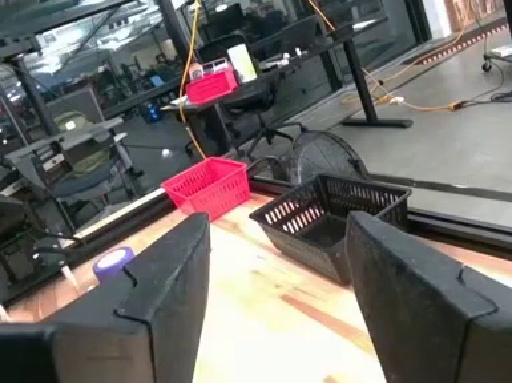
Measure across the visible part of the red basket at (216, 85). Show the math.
Real span ≈ 31.3 cm
Edge pixels: (186, 95), (236, 79)
Apparent span = √((236 − 186)² + (95 − 79)²) = 52 px
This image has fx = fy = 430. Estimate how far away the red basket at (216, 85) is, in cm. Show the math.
Distance from the camera = focal length × real span / apparent span = 430 × 31.3 / 52 = 258.8 cm
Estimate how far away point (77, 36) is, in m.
3.815
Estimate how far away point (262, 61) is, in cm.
285.6
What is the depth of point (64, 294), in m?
0.633
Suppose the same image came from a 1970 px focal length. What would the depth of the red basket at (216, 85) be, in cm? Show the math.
Distance from the camera = focal length × real span / apparent span = 1970 × 31.3 / 52 = 1185.8 cm
